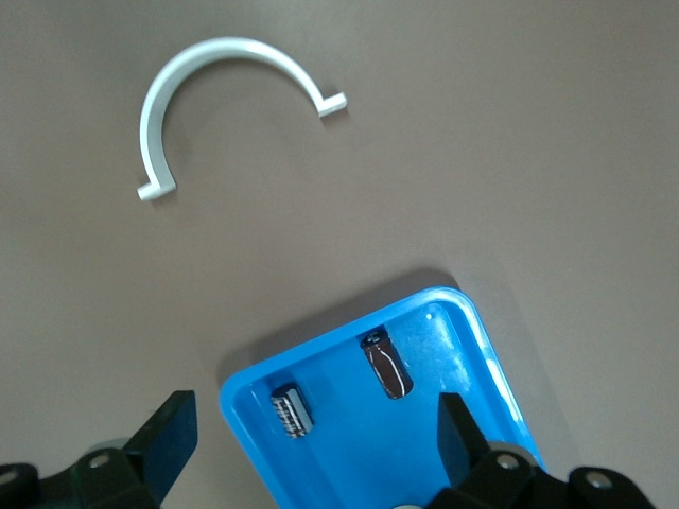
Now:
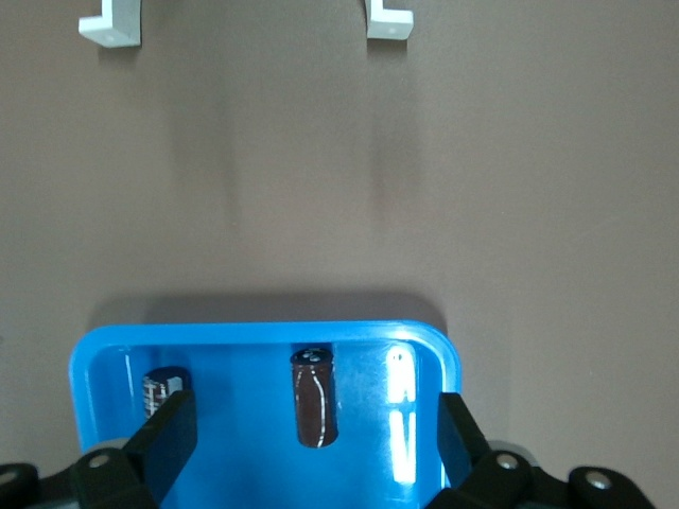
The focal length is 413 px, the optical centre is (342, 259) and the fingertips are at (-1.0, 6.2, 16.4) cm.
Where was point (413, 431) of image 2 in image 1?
[464, 360]
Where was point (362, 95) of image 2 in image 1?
[332, 154]
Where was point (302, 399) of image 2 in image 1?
[379, 369]
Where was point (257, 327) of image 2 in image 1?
[330, 334]
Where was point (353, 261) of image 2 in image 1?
[374, 264]
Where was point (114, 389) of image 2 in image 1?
[252, 414]
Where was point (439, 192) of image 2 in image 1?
[411, 194]
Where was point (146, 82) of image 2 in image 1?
[189, 207]
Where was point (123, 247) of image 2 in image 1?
[218, 320]
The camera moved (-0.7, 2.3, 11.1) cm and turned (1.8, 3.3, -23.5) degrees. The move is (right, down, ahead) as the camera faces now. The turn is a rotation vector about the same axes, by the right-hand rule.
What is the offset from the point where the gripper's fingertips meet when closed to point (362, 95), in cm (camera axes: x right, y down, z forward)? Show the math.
In image 1: (332, 154)
Lens distortion: small
Without the rotation = (332, 154) rotated by (-1.8, -3.3, 23.5) degrees = (349, 167)
Parallax in y = 167 - 95 = 72 px
Pixels from centre = 167 - 259 = -92 px
Depth = (focal length * move down - pixels from centre * move ahead) / parallax = (413 * 2.3 - (-92) * 11.1) / 72 = (949.9 - (-1021.2)) / 72 = 1971.1 / 72 = 27.4 cm
Right of the camera = (x - centre x) * depth / focal length = (362 - 342) * 27.4 / 413 = 1.3 cm
Down from the camera = (y - centre y) * depth / focal length = (95 - 259) * 27.4 / 413 = -10.9 cm
Offset = (right, down, depth) - fingertips = (1.3, -10.9, 27.4) - (-1.0, 6.2, 16.4) = (2.3, -17.1, 11.0) cm
Between the fingers? no
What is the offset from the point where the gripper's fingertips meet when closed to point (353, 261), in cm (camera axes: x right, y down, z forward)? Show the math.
In image 1: (374, 264)
Lens distortion: small
Without the rotation = (374, 264) rotated by (-1.8, -3.3, 23.5) degrees = (344, 284)
Parallax in y = 284 - 261 = 23 px
Pixels from centre = 284 - 259 = 25 px
Depth = (focal length * move down - pixels from centre * move ahead) / parallax = (413 * 2.3 - 25 * 11.1) / 23 = (949.9 - 277.5) / 23 = 672.4 / 23 = 29.2 cm
Right of the camera = (x - centre x) * depth / focal length = (353 - 342) * 29.2 / 413 = 0.8 cm
Down from the camera = (y - centre y) * depth / focal length = (261 - 259) * 29.2 / 413 = 0.1 cm
Offset = (right, down, depth) - fingertips = (0.8, 0.1, 29.2) - (-1.0, 6.2, 16.4) = (1.8, -6.1, 12.8) cm
Between the fingers? no
